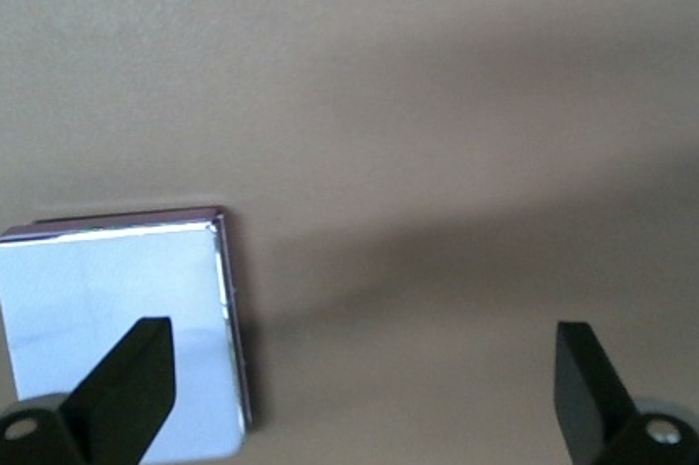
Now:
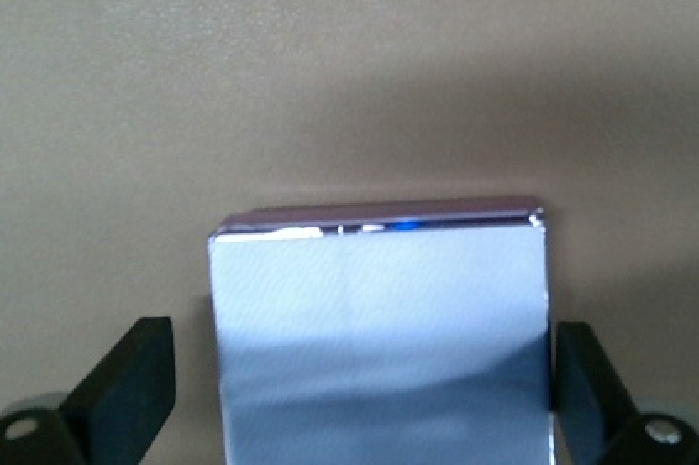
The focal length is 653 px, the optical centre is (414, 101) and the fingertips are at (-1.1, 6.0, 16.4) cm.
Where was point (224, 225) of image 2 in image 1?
[2, 235]
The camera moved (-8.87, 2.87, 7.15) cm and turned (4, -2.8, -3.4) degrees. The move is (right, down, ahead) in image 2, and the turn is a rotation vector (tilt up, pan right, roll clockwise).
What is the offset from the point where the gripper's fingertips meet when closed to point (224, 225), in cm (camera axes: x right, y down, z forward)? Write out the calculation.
Match in image 1: (2, 235)
Lens distortion: small
Corrected for the turn = (2, 235) rotated by (-4, 2.8, 3.4) degrees = (31, 255)
Disparity in x = 31 - 224 = -193 px
Pixels from centre = 31 - 414 = -383 px
Depth = (focal length · move right - pixels from centre · move ahead) / disparity = (653 · (-8.87) - (-383) · 7.15) / (-193) = (-5792.11 - (-2738.45)) / (-193) = -3053.66 / (-193) = 15.8 cm
Right of the camera = (x - centre x) · depth / focal length = (224 - 414) · 15.8 / 653 = -4.6 cm
Down from the camera = (y - centre y) · depth / focal length = (225 - 101) · 15.8 / 653 = 3.0 cm
From the fingertips = (right, down, depth) - fingertips = (-4.6, 3.0, 15.8) - (-1.1, 6.0, 16.4) = (-3.5, -3.0, -0.6) cm
Is that point where the fingertips would close? no
